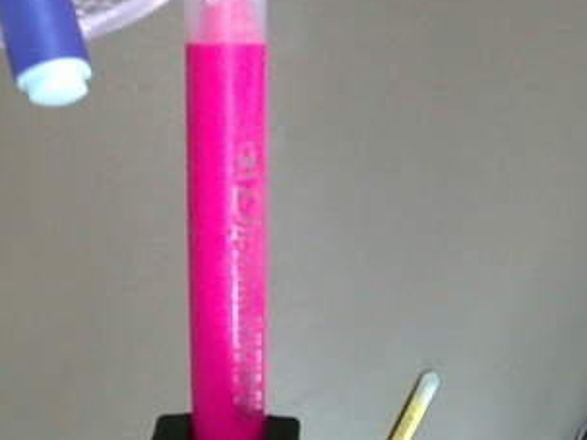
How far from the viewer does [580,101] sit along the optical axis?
48.3cm

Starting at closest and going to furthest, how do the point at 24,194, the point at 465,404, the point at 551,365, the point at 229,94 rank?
the point at 229,94
the point at 24,194
the point at 465,404
the point at 551,365

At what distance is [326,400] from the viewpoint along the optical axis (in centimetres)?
61.0

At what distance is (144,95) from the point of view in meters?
0.31

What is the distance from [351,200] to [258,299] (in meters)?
0.29

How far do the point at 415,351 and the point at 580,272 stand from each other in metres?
0.19

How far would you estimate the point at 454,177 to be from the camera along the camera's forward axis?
0.47m

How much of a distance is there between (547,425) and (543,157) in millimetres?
646

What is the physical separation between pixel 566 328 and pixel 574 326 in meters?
0.01

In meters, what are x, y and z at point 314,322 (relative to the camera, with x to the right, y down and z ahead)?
(0.014, 0.069, 0.512)

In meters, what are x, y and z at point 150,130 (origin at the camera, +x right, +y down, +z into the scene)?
(-0.062, -0.039, 0.321)

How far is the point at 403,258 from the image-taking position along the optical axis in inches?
20.18

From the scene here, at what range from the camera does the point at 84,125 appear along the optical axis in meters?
0.30

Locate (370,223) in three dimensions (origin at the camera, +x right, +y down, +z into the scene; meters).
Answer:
(0.047, 0.002, 0.460)

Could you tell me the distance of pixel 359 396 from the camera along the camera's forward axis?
2.104 ft

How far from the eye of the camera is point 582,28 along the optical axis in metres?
0.43

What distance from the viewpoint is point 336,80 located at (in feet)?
1.17

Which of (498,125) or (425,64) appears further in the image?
(498,125)

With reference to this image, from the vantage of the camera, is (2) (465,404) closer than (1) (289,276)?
No

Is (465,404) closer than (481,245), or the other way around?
(481,245)

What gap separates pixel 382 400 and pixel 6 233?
43.1 cm

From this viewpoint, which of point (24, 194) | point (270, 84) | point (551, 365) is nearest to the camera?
point (24, 194)

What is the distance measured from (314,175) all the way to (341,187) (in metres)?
0.03
